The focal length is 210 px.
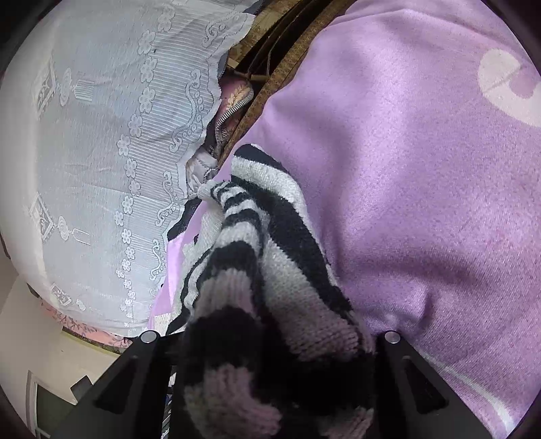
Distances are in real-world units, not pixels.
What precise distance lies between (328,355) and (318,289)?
0.92 inches

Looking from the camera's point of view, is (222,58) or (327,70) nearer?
(327,70)

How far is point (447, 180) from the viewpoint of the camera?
46mm

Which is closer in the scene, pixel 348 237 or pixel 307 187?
pixel 348 237

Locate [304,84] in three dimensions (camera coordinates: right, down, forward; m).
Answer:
(0.021, -0.097, 0.113)

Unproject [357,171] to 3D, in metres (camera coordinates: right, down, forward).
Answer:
(0.034, -0.024, 0.076)

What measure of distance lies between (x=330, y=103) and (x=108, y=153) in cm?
49.2

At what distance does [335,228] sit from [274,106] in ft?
0.381

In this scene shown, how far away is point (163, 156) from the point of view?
0.375m

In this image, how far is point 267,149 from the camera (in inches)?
5.37

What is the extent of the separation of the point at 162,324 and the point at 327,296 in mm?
344

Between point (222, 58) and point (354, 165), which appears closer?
point (354, 165)

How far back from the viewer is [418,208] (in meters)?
0.054

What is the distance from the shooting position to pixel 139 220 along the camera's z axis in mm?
476

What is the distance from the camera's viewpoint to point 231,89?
327mm

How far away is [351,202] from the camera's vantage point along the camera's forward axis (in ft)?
0.256

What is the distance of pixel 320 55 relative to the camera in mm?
107

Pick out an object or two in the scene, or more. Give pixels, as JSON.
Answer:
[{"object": "sweater", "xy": [257, 270]}]
